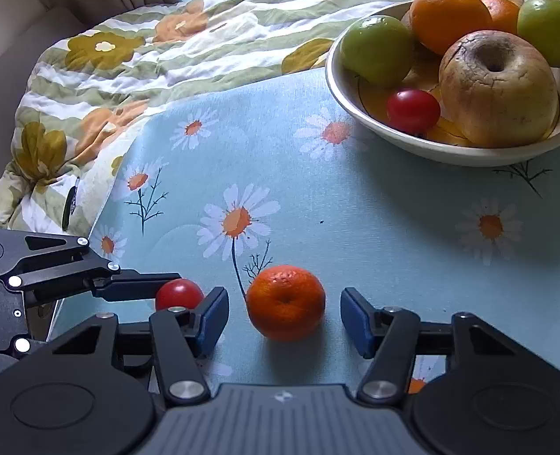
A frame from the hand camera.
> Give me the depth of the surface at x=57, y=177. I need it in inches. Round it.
That's 30 inches.
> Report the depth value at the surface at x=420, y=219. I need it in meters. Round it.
Its depth is about 0.17 meters.
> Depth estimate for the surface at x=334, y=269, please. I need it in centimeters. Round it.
Looks like 18 centimeters.
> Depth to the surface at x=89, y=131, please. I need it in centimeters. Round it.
Around 77 centimeters.
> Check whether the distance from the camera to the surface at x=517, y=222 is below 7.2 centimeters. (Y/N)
N.
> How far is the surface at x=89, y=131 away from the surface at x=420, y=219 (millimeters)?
roughly 894 millimeters
